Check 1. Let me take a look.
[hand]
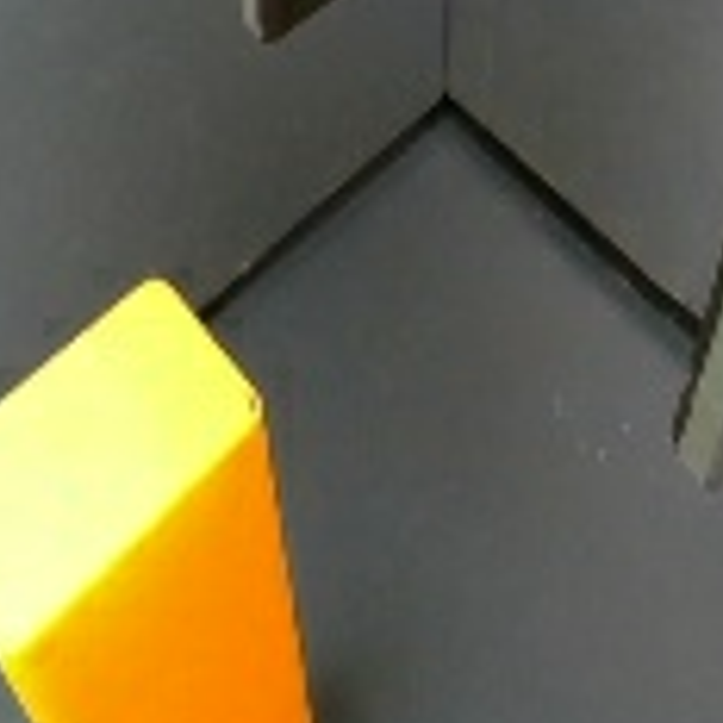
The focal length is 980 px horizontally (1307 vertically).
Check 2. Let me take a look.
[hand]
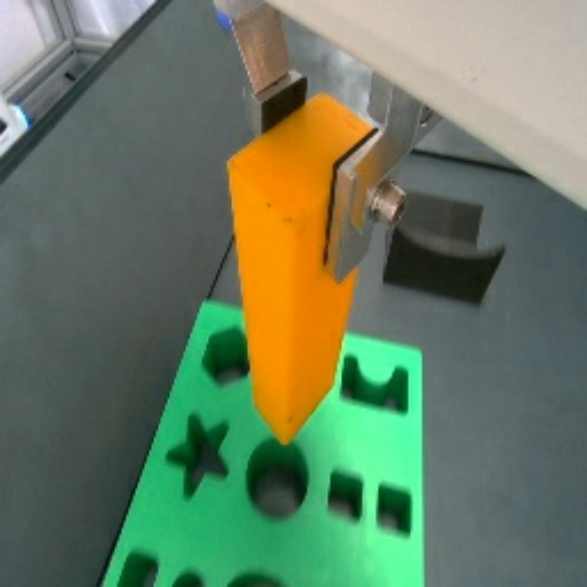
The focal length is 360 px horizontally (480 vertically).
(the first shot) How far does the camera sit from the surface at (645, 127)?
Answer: About 35.9 centimetres.
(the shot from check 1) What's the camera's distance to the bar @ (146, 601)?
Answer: Around 16.1 centimetres.
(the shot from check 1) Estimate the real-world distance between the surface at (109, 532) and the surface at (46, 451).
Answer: ~1.6 centimetres
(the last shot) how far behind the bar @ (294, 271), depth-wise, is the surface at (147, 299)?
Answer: Close to 25.3 centimetres.
